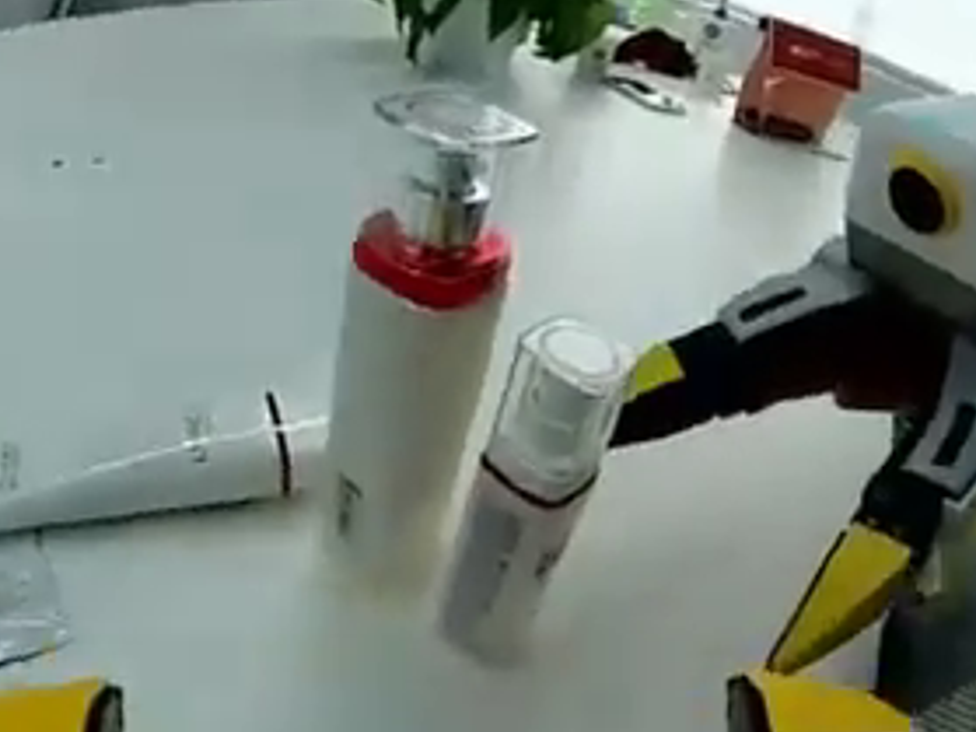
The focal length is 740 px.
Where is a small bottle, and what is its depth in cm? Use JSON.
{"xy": [571, 373], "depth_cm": 18.5}
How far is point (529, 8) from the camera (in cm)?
90.2
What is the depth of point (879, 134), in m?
0.196
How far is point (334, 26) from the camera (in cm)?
114.3
